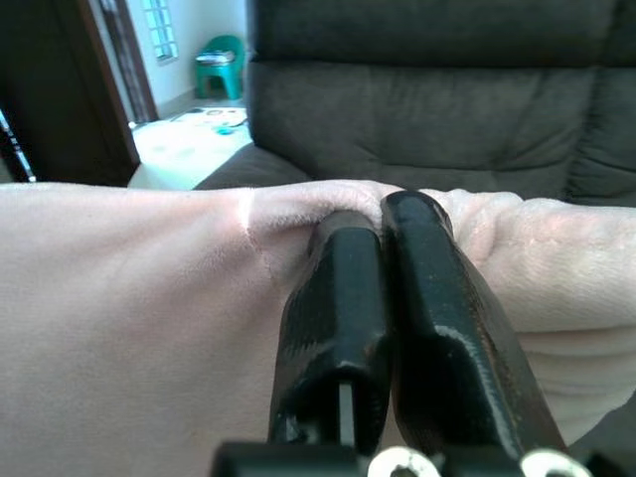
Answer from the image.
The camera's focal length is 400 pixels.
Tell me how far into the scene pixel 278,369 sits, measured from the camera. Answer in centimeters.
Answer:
Roughly 6.1 cm from the viewpoint.
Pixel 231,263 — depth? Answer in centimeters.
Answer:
Close to 9.1 cm.
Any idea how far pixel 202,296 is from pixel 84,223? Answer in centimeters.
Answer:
Somewhere around 4.0 cm.
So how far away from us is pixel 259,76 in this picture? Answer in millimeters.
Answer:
868 mm, roughly.
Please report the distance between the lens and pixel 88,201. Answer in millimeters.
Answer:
Approximately 110 mm.
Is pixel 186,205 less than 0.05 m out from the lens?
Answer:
no
